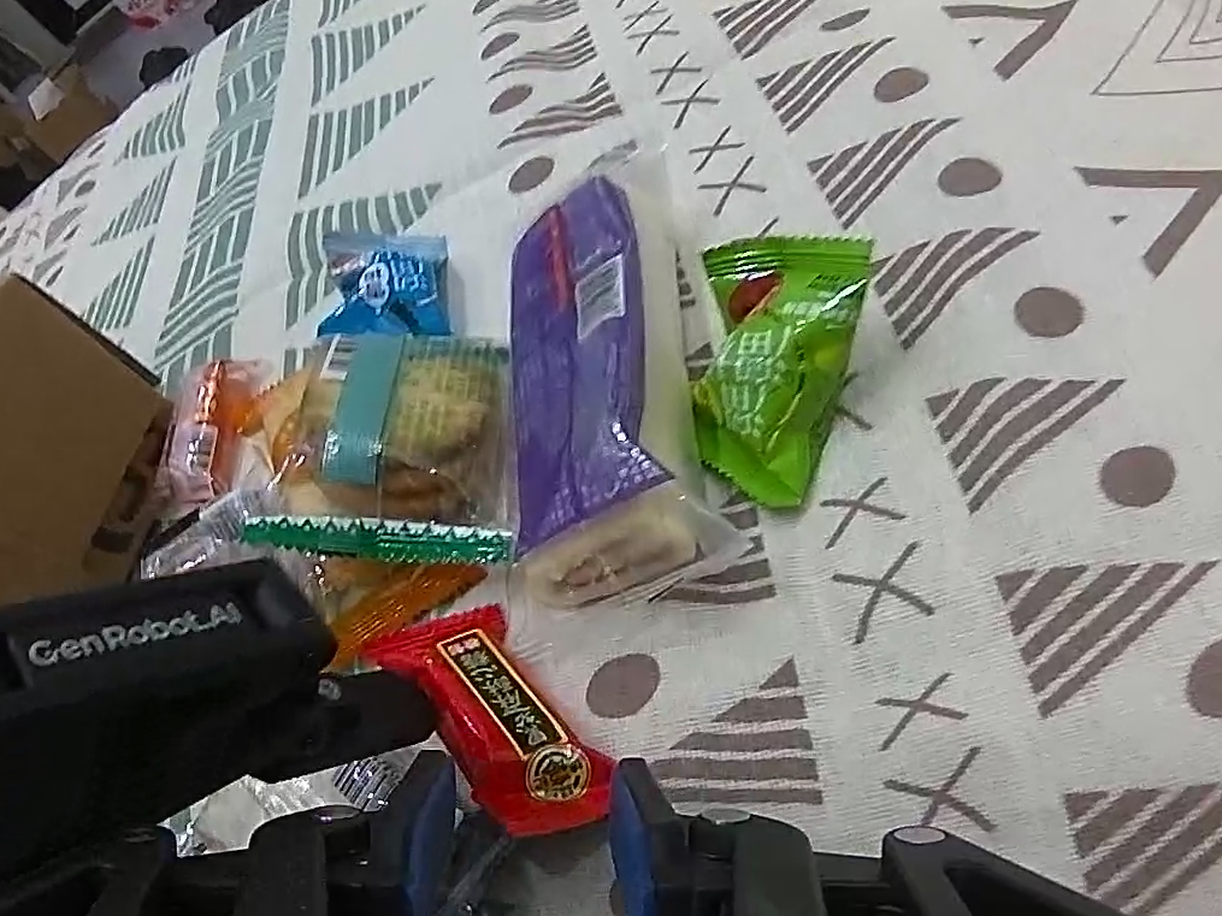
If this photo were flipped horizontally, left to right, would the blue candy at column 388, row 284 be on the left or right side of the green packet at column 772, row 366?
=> Right
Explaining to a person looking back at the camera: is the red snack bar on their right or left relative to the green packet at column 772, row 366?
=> Right
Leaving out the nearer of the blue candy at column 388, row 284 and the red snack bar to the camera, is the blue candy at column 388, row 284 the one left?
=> Yes
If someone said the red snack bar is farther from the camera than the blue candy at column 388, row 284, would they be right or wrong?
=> Wrong
